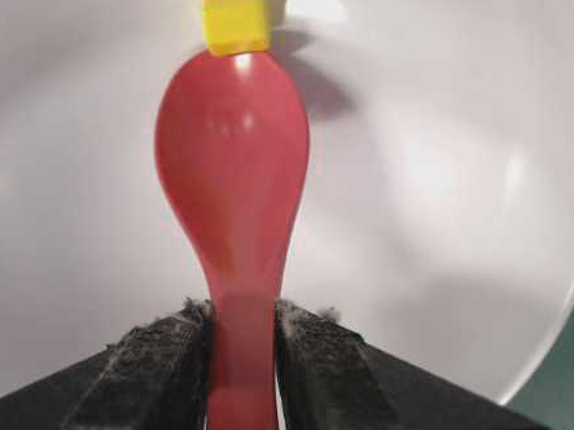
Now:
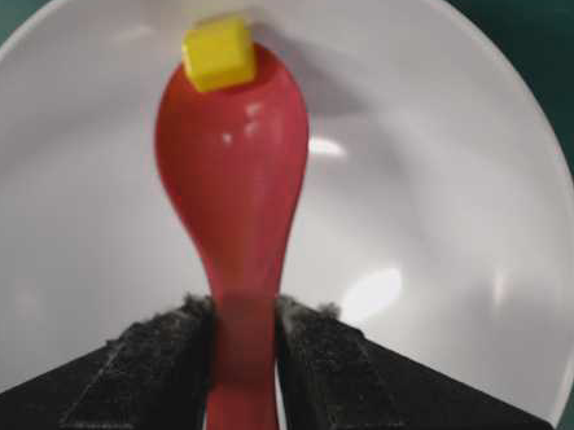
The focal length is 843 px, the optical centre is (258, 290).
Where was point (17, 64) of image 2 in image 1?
out of view
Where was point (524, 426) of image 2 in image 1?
on the gripper
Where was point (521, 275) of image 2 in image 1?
[537, 158]
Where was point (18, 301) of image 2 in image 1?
out of view
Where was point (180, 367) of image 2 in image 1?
on the gripper
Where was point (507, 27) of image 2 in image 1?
out of view
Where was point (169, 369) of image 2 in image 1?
on the gripper
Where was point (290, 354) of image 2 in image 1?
on the gripper
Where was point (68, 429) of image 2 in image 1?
on the gripper
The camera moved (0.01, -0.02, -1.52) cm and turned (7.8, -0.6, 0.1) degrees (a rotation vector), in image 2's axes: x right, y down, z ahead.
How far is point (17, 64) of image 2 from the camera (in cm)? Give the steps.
Match in image 1: out of view, so can't triangulate
Estimated depth ≈ 19.4 cm
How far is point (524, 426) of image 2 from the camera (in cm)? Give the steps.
Match in image 1: it moves with the camera, so can't triangulate
Estimated depth ≈ 8.4 cm
